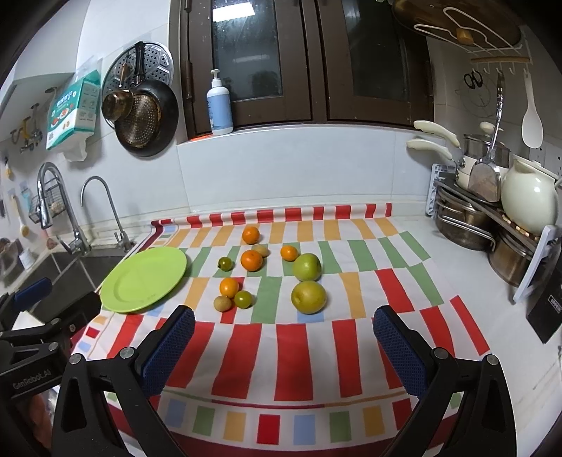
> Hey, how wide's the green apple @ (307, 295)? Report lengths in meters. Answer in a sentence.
The span of the green apple @ (307, 295) from edge to edge is 0.050 meters.
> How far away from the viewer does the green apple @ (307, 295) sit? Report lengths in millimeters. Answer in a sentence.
Along the camera's viewing axis, the green apple @ (307, 295) is 291 millimeters out.
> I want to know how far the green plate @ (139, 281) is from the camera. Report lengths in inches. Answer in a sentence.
The estimated depth of the green plate @ (139, 281) from the camera is 15.2 inches.
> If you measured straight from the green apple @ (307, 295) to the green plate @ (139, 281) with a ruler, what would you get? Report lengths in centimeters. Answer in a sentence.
Between the green apple @ (307, 295) and the green plate @ (139, 281), the distance is 35.7 centimeters.
